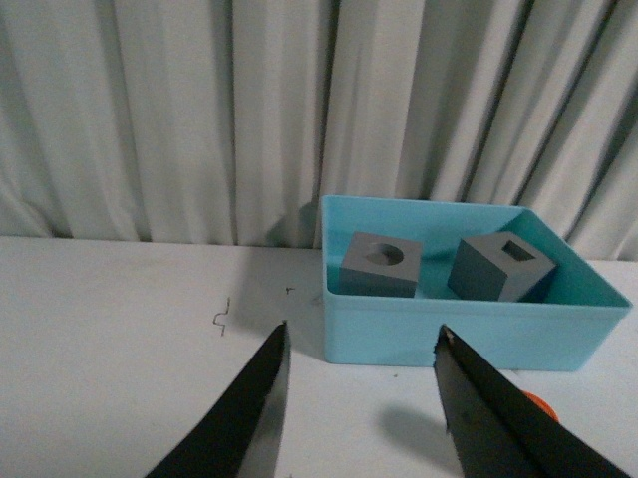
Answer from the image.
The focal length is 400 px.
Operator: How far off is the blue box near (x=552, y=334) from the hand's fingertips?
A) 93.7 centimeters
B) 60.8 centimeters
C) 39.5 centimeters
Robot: C
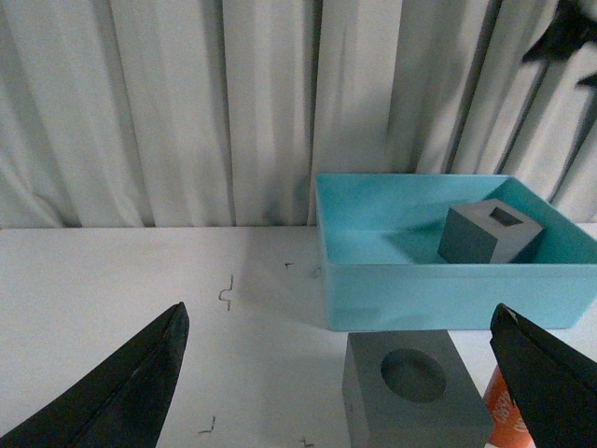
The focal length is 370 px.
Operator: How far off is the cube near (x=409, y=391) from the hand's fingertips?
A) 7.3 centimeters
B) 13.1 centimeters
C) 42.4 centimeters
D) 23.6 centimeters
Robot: D
